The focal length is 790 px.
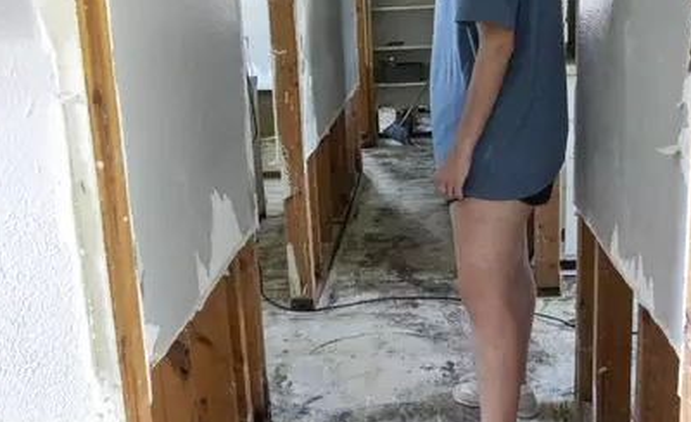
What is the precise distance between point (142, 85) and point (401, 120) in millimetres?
4830

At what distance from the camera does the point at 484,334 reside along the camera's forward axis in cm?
170

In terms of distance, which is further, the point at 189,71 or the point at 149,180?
the point at 189,71

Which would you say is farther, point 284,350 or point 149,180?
point 284,350

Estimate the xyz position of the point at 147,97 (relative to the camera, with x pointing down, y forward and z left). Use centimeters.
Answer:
(-17, 120, 30)

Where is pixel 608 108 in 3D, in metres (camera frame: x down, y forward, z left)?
(-0.20, 1.53, -0.52)

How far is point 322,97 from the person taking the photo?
329cm

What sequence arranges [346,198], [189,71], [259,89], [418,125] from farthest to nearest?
[418,125] > [259,89] > [346,198] > [189,71]

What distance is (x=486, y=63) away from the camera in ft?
4.84

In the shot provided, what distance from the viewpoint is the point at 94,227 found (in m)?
1.01

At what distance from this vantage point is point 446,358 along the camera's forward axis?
247 centimetres

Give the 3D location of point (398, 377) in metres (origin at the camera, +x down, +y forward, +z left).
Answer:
(0.49, 2.37, -0.16)

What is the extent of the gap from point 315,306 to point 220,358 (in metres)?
1.12

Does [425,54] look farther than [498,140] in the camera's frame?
Yes

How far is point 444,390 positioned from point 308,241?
2.81 feet

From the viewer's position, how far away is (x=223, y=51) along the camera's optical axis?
166 cm

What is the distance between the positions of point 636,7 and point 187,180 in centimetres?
82

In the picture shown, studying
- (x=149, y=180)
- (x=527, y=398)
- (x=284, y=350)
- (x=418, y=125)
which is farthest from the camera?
(x=418, y=125)

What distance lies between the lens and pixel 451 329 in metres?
2.69

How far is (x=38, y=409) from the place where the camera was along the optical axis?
3.61 ft

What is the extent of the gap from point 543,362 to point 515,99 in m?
1.15

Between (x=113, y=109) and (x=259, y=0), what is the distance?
4.15m

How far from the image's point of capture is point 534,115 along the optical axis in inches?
61.4
